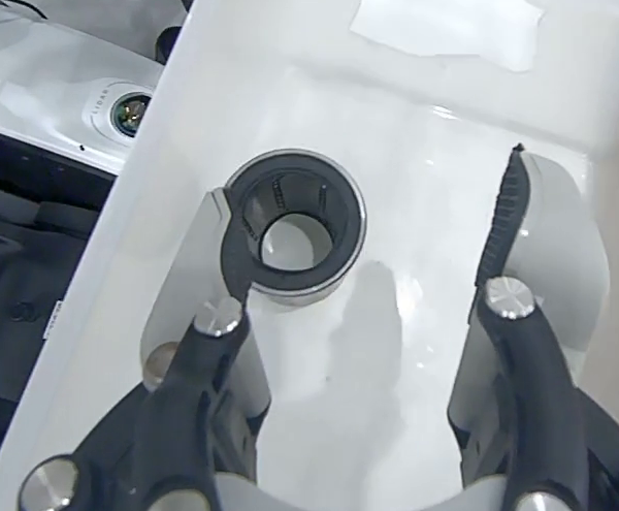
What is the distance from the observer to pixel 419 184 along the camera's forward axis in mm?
244

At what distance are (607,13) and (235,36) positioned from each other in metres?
0.14

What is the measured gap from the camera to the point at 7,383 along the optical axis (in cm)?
56.8

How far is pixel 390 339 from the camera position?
236 millimetres

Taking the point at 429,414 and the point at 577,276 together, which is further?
the point at 429,414

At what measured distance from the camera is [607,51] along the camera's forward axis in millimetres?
168

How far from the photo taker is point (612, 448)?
0.07m

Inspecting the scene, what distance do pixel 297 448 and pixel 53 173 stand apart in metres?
0.43

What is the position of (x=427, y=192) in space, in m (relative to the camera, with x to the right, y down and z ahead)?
(0.058, -0.031, 0.243)

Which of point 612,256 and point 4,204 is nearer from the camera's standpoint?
point 612,256

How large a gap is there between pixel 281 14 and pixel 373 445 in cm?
20.0

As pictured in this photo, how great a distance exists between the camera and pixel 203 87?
0.545 feet

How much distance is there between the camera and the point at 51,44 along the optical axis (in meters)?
0.52

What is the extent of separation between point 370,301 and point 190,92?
0.418 feet

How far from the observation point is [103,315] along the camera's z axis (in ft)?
0.50

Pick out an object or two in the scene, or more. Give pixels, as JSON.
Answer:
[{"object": "black bearing ring", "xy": [293, 223]}]

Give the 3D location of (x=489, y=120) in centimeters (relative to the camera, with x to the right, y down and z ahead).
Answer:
(9.3, -7.0, 24.3)

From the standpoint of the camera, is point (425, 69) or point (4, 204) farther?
point (4, 204)
